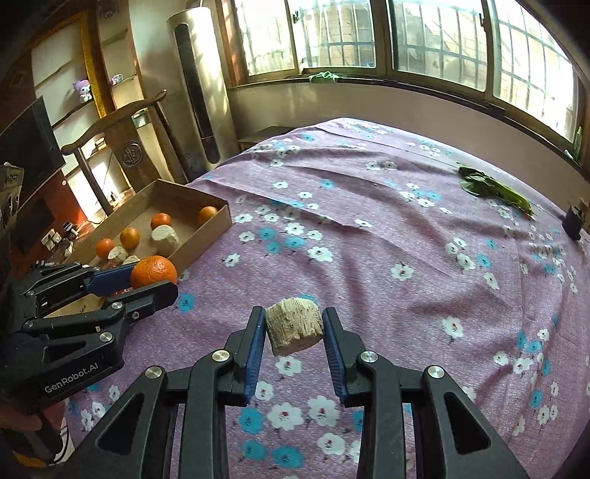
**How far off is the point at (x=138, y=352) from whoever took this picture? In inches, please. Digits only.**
7.3

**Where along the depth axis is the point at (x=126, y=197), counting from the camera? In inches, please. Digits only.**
59.0

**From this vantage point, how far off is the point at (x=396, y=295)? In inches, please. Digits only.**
7.9

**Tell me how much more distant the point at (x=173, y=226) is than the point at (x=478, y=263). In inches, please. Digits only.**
4.2

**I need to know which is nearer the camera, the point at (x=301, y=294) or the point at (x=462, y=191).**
point at (x=301, y=294)

